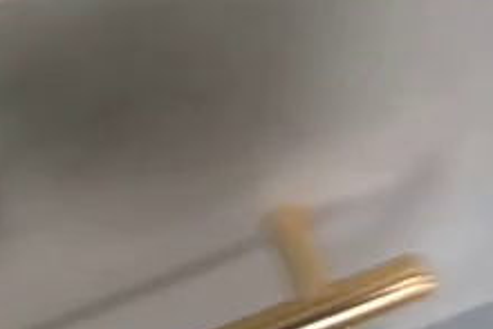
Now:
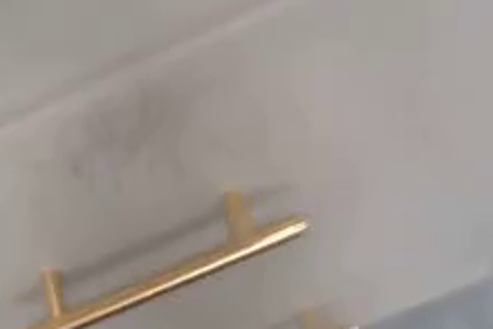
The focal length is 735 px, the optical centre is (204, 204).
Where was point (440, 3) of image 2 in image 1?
out of view
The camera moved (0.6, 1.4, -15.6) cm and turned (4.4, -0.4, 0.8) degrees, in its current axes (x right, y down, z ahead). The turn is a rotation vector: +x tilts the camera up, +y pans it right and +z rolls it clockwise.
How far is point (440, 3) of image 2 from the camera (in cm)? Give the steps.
In image 1: out of view, so can't triangulate
Estimated depth: about 25.7 cm
